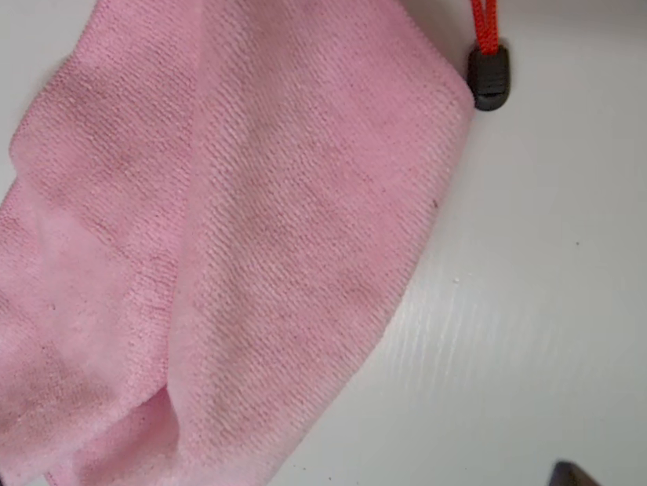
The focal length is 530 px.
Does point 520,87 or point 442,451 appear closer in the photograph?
point 520,87

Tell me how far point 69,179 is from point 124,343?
0.236 feet

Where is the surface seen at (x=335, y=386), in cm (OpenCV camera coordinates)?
(0.3, 5.2, 21.5)

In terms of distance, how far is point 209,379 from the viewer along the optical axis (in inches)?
7.85

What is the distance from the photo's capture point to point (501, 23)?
193mm

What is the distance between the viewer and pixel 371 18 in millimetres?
186

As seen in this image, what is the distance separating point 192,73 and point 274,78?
33 millimetres

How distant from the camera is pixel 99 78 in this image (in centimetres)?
19.6

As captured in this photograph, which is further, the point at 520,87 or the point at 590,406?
the point at 590,406

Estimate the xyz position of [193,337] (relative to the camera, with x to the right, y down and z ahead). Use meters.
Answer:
(-0.050, 0.033, 0.197)

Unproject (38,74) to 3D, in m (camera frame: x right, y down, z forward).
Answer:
(-0.115, -0.063, 0.196)

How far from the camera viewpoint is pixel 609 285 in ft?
0.746

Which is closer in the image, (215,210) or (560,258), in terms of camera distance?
(215,210)

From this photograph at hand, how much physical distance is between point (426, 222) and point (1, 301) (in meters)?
0.191

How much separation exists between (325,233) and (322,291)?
2.1 centimetres

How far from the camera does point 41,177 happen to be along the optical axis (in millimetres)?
209

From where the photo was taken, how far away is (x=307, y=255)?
205mm

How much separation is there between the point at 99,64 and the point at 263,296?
0.106 m

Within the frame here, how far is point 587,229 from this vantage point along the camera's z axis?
0.220 m

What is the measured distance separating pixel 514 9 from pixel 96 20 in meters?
0.154

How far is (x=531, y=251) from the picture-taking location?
0.222m
